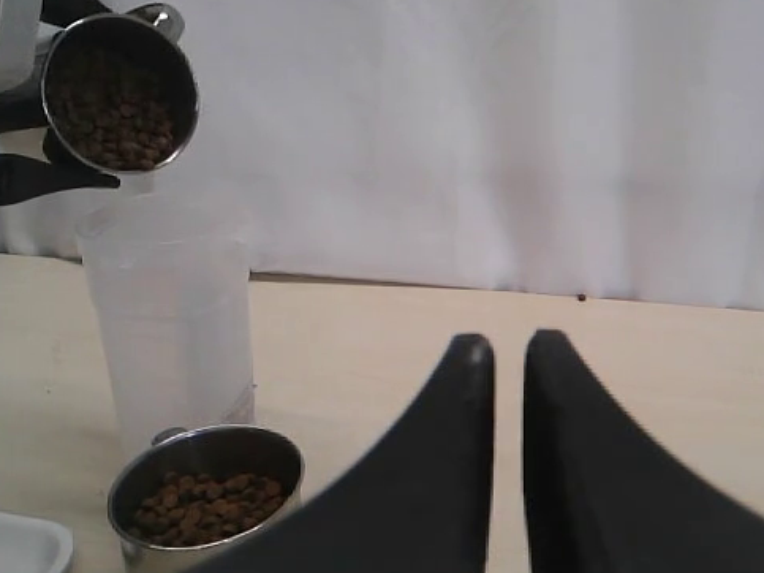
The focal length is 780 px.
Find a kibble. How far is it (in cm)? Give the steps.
Location: (108, 103)
Endpoints: (110, 51), (110, 168)
Size in pixels = 168 - 51 = 117 px
True size ≈ 4.6 cm
Distance from the camera = focal length × true size / size in pixels = 780 × 4.6 / 117 = 30.7 cm
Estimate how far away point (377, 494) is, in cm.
7.0
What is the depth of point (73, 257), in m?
0.798
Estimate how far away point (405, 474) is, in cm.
7.5
